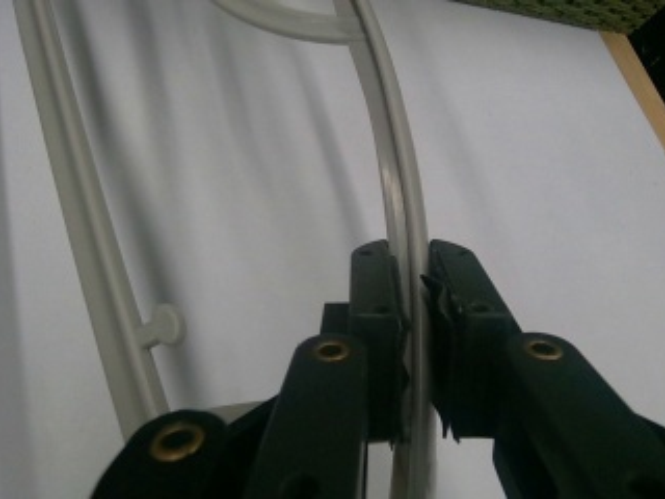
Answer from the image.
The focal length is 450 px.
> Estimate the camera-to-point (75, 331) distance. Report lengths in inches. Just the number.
6.4
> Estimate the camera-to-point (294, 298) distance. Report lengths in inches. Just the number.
7.7
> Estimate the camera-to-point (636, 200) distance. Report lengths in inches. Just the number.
12.6
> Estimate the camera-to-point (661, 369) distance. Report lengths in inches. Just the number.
10.3
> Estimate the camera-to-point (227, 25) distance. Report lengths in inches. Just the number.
9.5
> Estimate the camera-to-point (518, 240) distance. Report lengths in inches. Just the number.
10.1
